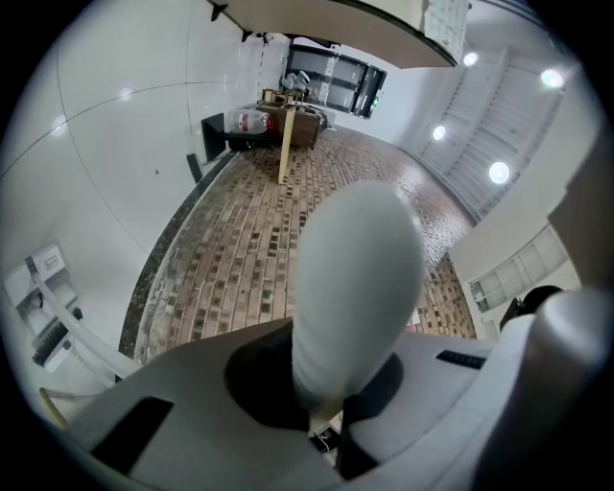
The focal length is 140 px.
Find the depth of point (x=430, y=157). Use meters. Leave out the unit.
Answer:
4.110
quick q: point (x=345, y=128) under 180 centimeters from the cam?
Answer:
no
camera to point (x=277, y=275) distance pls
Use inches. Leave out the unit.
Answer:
28.7
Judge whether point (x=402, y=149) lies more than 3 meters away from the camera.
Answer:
yes
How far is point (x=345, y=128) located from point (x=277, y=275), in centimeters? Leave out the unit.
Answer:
543.1
